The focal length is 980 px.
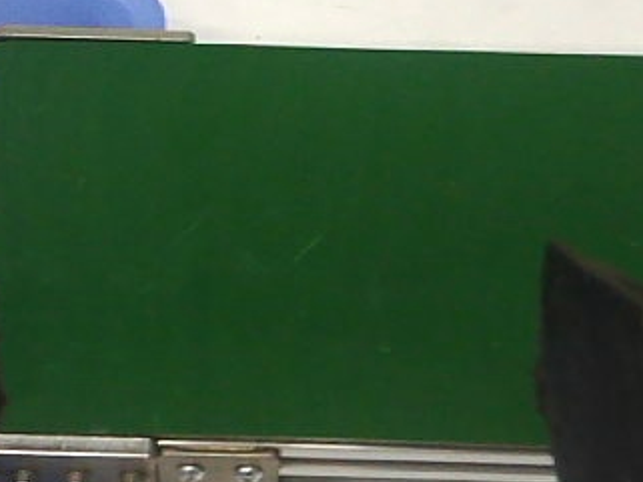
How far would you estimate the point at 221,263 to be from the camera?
304 millimetres

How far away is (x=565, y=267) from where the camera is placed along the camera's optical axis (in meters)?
0.11

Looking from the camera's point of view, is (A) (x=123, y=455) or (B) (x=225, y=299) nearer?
(A) (x=123, y=455)

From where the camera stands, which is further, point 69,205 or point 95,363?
point 69,205

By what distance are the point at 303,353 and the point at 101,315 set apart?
60 mm

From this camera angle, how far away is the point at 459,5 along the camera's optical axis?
1.539 ft

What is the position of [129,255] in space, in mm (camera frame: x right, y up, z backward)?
(-59, -4, -303)

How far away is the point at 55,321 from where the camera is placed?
289 mm

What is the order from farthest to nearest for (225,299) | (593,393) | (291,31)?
(291,31)
(225,299)
(593,393)

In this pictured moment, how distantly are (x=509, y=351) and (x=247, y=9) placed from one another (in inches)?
9.18

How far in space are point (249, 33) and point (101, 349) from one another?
0.692ft

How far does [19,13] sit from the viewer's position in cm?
42.1

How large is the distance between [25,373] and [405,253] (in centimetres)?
11.8

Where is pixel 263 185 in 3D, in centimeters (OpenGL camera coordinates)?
(-1.9, 1.8, -32.1)

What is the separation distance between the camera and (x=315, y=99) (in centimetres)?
34.2

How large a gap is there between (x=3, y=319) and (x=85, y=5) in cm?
18.1

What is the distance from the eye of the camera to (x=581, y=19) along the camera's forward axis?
1.536 feet

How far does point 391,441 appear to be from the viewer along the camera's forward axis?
0.910 ft

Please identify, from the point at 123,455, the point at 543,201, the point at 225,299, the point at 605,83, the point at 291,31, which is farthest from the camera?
the point at 291,31

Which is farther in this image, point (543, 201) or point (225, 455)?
point (543, 201)

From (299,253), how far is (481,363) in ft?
0.21

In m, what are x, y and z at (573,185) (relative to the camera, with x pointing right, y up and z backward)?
(0.083, 0.019, -0.331)

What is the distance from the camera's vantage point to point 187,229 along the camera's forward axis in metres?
0.31
